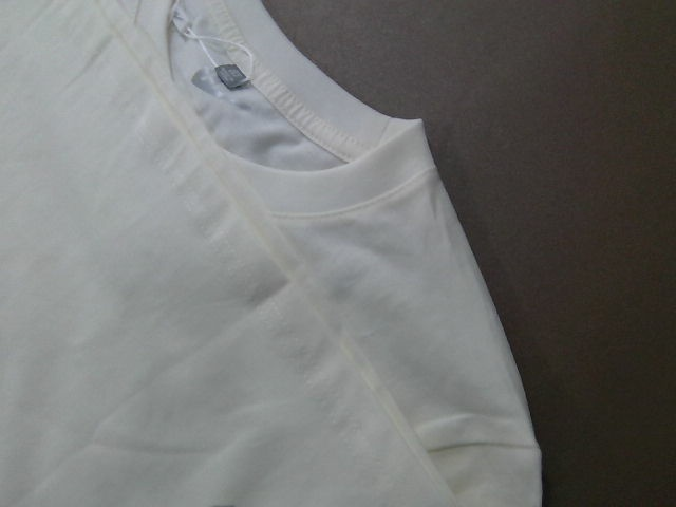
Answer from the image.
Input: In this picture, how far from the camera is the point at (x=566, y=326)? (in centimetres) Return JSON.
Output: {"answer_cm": 19.0}
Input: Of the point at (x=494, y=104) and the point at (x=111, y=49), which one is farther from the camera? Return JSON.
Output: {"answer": "point at (x=111, y=49)"}
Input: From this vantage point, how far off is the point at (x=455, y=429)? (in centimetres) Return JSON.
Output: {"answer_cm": 19.0}
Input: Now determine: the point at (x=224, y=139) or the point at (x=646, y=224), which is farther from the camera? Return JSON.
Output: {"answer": "point at (x=224, y=139)"}
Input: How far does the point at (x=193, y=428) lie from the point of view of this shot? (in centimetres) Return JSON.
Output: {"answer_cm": 21.2}
